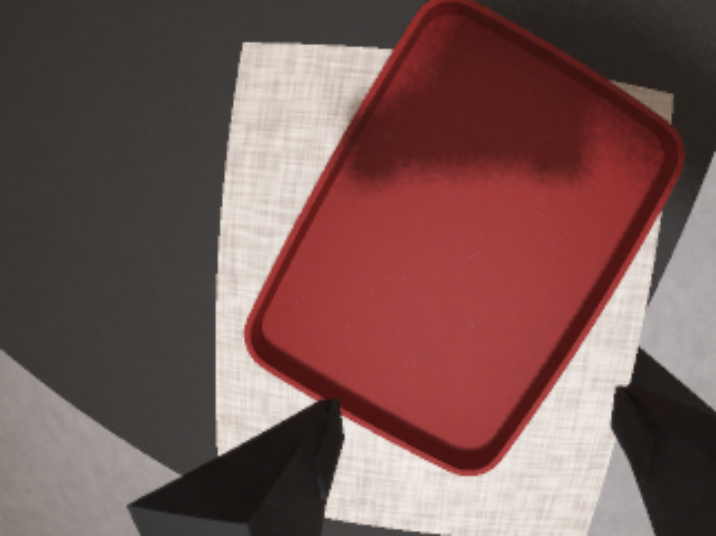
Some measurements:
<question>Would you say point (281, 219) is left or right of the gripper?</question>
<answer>left</answer>
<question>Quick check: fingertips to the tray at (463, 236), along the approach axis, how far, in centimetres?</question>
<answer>23.0</answer>
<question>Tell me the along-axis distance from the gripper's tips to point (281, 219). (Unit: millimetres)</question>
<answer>238</answer>
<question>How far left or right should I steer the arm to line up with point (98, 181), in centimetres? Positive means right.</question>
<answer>-31.4</answer>
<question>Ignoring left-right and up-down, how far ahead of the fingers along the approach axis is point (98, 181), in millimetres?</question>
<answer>248</answer>
